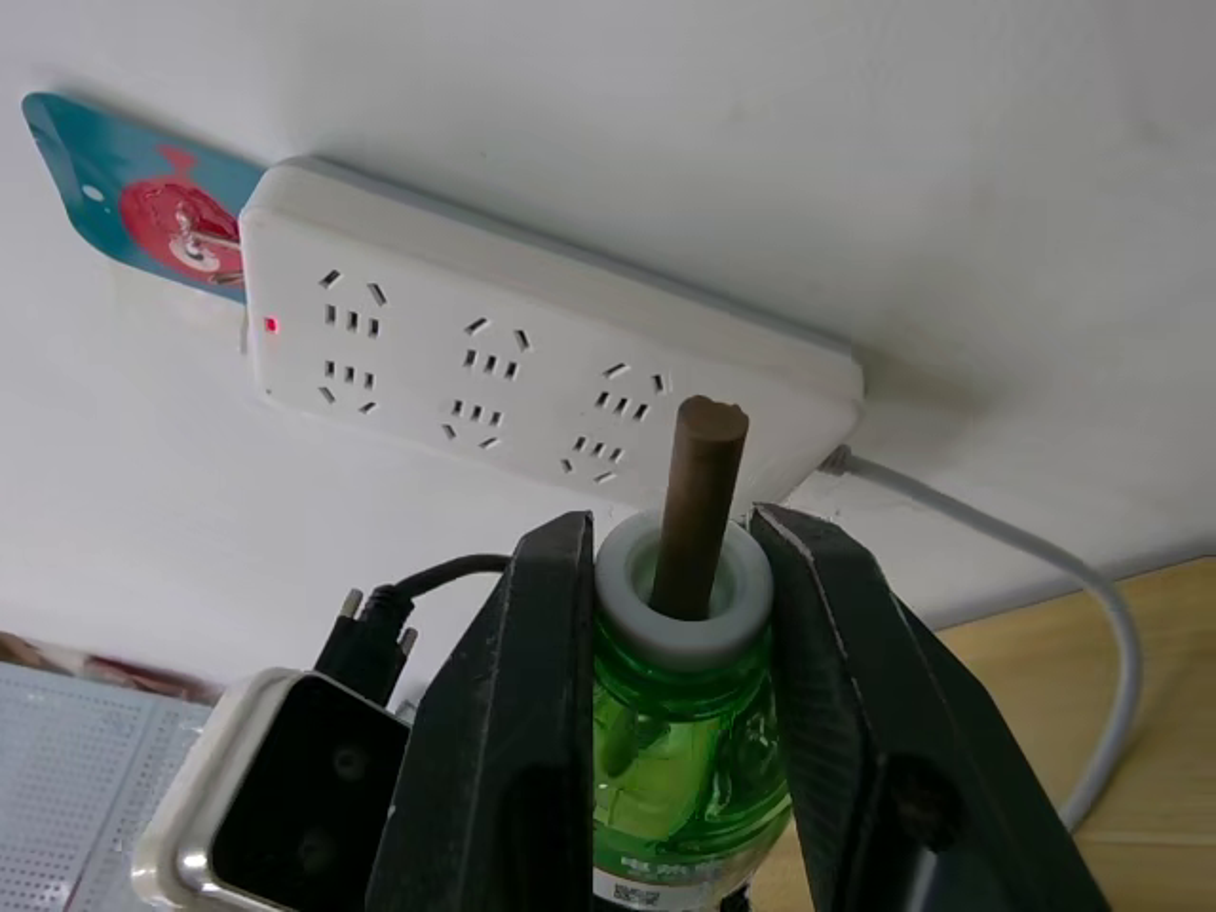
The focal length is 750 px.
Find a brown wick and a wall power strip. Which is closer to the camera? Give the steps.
Brown wick: pixel (694, 498), depth ≈ 7.7 cm
Wall power strip: pixel (553, 363), depth ≈ 21.8 cm
Comparison: 7.7 < 21.8
Answer: brown wick
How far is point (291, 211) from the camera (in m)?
0.197
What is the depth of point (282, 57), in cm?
18.2
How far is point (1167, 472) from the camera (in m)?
0.258
